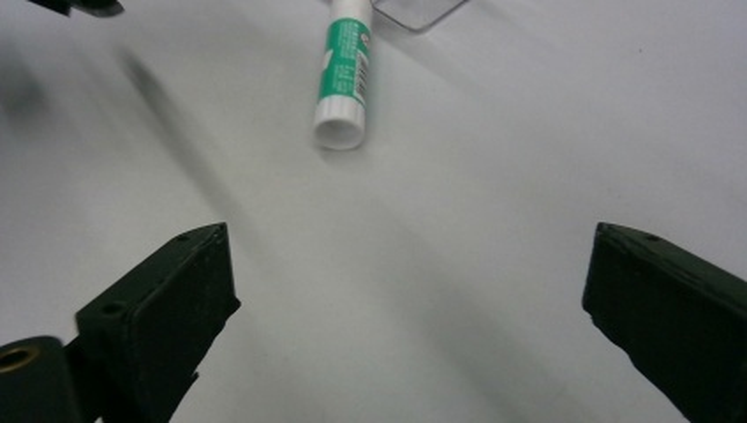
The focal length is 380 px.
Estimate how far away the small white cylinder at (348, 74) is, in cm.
19.9
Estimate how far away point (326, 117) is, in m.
0.181
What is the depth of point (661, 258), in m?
0.072
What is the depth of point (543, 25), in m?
0.230
